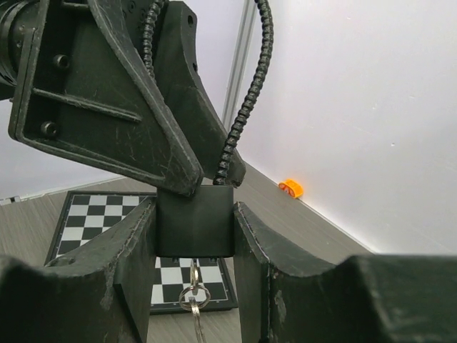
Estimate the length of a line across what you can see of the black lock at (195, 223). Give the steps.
True size ≈ 2.6 cm
Edge pixels: (195, 194), (195, 257)
Size in pixels = 257 - 194 = 63 px
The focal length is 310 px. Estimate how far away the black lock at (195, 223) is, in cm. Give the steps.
Depth = focal length × true size / size in pixels = 310 × 2.6 / 63 = 12.8 cm
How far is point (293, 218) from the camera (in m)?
0.77
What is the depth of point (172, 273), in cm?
53.9
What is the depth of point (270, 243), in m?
0.09
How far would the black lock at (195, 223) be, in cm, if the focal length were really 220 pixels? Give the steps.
Depth = focal length × true size / size in pixels = 220 × 2.6 / 63 = 9.1 cm
